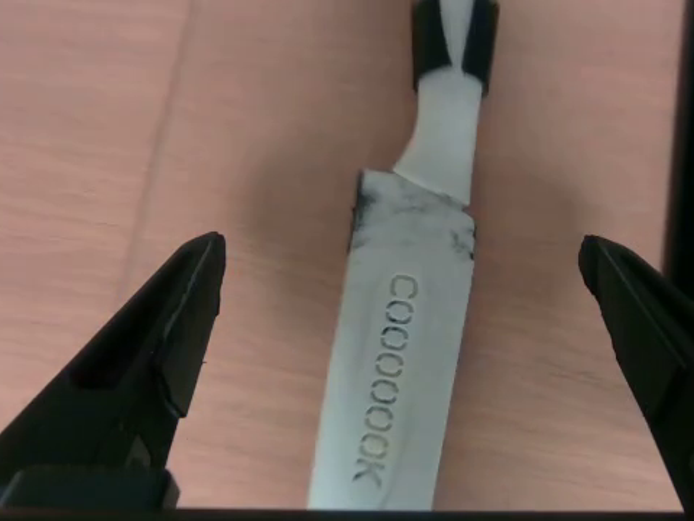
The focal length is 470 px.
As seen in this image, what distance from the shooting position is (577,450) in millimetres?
162

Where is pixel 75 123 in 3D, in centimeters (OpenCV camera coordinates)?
(-11.9, -6.0, 21.2)

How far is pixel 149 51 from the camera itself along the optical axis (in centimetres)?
21.5

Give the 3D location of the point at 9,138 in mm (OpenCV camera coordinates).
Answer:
(-149, -54, 215)

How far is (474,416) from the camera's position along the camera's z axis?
16.8 cm

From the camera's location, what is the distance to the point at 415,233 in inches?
6.39

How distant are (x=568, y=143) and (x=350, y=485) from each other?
15.0 cm

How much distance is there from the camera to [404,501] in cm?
15.4

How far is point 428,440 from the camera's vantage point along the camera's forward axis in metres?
0.16

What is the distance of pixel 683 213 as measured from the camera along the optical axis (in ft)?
0.55

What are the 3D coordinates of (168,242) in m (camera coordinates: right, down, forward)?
(-0.072, -0.007, 0.196)

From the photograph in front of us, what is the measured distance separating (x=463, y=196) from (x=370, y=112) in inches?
2.24

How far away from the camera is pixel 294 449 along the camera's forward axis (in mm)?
175

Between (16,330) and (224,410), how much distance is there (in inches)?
3.71

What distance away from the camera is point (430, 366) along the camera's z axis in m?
0.16

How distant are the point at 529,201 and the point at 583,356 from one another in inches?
2.39

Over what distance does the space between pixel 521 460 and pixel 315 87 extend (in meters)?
0.17

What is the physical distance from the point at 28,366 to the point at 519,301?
0.20 m
